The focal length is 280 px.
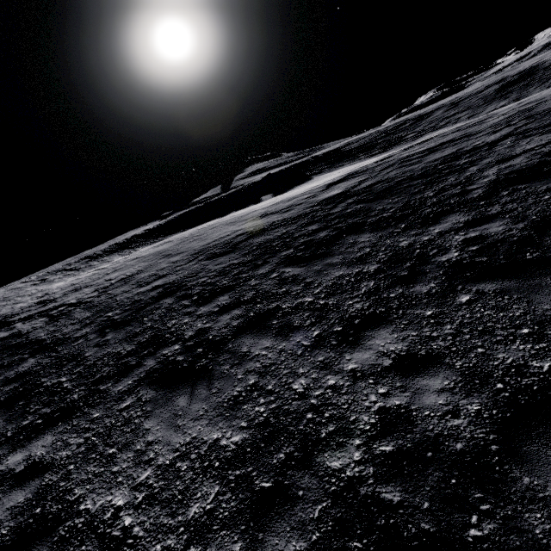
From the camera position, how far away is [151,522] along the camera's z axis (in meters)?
3.00

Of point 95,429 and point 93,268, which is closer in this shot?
point 95,429

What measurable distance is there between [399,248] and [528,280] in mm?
2384

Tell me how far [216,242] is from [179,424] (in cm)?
903

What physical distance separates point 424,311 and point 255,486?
3339 mm

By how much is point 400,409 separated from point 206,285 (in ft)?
20.4

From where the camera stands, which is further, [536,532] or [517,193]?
[517,193]

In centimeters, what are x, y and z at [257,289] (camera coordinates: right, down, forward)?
(-44, 35, 679)

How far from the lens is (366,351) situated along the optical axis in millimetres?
3998

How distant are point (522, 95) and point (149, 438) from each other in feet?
118

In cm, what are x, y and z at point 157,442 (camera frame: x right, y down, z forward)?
(-167, 236, 388)

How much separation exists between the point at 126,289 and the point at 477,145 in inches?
573

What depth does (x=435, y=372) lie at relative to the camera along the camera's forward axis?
11.0ft

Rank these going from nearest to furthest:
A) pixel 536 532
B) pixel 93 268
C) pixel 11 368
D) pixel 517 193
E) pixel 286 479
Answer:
pixel 536 532
pixel 286 479
pixel 517 193
pixel 11 368
pixel 93 268

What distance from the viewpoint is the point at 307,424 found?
335 cm

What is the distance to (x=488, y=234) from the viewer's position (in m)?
5.34

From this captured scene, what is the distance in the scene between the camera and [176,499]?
3117mm

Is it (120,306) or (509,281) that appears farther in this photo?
(120,306)

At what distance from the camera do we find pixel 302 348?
177 inches

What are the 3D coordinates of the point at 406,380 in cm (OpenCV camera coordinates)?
(162, 129, 340)

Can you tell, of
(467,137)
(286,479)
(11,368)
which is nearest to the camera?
(286,479)

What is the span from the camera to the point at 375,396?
3.36 metres

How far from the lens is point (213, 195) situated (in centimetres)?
4778
